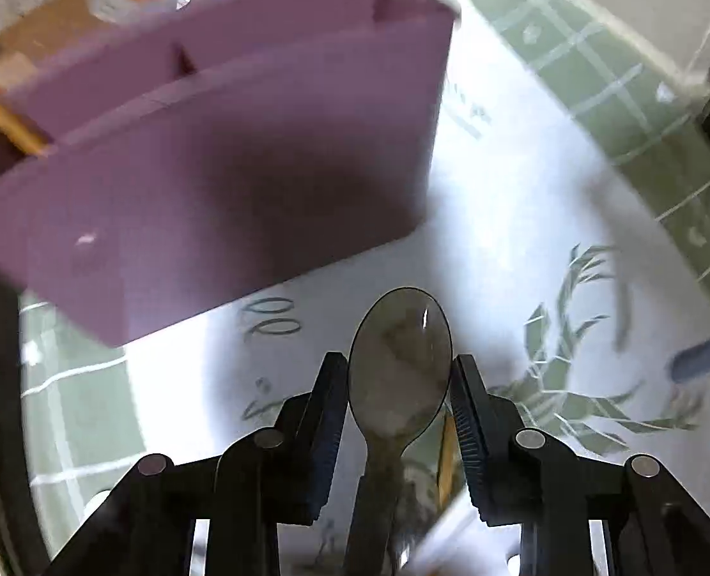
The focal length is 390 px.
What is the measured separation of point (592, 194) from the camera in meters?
0.189

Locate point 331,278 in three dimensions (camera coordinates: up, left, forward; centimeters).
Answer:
(0.4, 1.0, 17.5)

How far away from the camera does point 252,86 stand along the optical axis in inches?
3.35

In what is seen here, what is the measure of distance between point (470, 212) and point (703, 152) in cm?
18.2

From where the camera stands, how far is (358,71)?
0.094 metres

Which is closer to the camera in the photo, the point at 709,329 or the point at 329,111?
the point at 329,111

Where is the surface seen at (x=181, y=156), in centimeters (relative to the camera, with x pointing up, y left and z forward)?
(3.4, 4.7, 9.4)

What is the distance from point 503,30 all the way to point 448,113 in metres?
0.107

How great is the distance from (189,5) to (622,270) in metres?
0.236

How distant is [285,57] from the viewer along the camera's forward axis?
82mm

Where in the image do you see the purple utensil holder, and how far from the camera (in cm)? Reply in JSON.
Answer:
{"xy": [217, 174], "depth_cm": 10.5}

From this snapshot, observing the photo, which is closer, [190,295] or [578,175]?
[190,295]

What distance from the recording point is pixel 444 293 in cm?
16.9

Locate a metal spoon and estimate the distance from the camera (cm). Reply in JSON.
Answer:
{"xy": [399, 378], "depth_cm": 12.7}

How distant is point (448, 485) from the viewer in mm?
134

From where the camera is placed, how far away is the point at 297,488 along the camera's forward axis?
0.073 meters

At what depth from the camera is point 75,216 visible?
0.303 feet

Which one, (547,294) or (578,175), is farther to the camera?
(578,175)

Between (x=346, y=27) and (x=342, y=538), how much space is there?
0.678 ft
